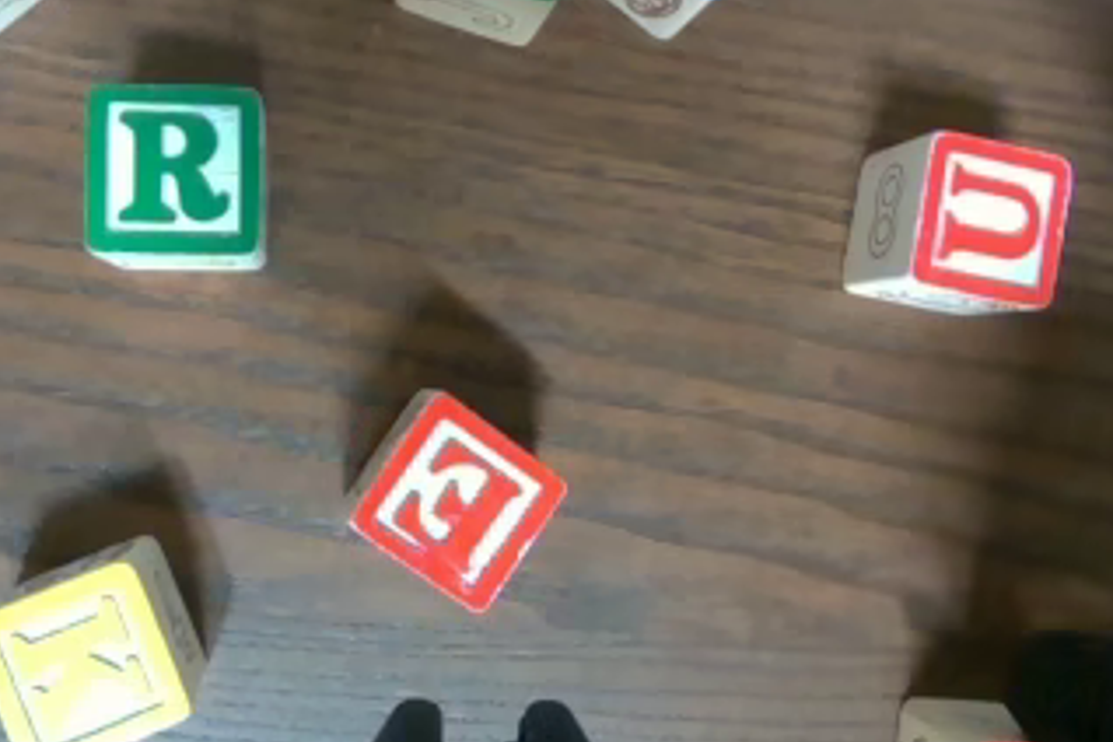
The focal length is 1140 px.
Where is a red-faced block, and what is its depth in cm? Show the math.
Pixel: (456, 498)
Edges: (382, 449), (525, 551)
Size in the image = sqrt((525 - 382)^2 + (551 - 449)^2) = 176 px
Physical size: about 3.2 cm
Distance = focal length * physical size / size in the image = 1140 * 3.2 / 176 = 20.7 cm
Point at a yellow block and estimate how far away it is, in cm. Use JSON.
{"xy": [85, 677], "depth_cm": 19.5}
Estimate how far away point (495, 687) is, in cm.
23.5
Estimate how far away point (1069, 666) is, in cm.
21.1
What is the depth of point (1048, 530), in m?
0.25
